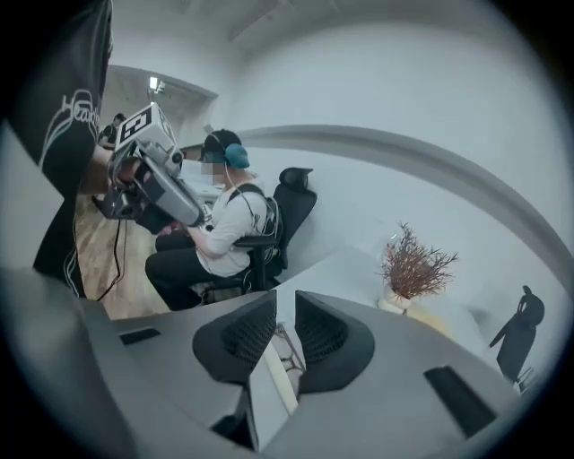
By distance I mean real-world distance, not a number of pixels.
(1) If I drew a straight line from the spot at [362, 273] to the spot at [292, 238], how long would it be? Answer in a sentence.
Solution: In the real scene, the spot at [362, 273] and the spot at [292, 238] are separated by 71.1 cm, point to point.
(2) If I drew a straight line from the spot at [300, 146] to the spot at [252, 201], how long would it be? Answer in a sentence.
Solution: In the real scene, the spot at [300, 146] and the spot at [252, 201] are separated by 79.7 cm, point to point.
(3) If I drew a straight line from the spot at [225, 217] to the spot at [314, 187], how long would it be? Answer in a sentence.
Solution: In the real scene, the spot at [225, 217] and the spot at [314, 187] are separated by 72.3 cm, point to point.
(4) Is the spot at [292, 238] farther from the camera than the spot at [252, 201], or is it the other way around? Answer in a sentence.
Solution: When the spot at [292, 238] and the spot at [252, 201] are compared by camera distance, the farther is the spot at [292, 238].
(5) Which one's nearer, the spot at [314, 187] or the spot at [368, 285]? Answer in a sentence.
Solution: Of the spot at [314, 187] and the spot at [368, 285], the lower depth value goes to the spot at [368, 285].
